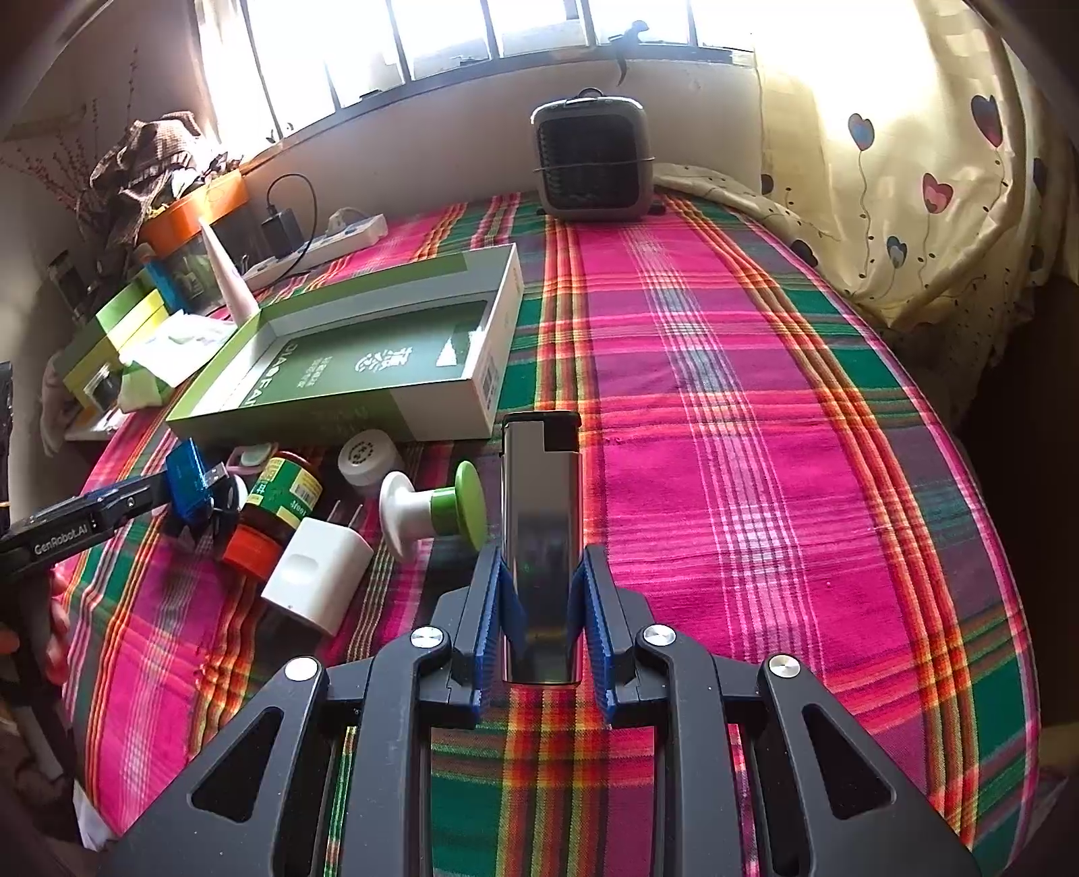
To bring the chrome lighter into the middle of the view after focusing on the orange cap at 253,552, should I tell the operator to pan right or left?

Right

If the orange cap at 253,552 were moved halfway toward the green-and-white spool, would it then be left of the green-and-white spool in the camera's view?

Yes

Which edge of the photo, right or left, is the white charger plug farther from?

Right

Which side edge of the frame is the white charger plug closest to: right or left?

Left

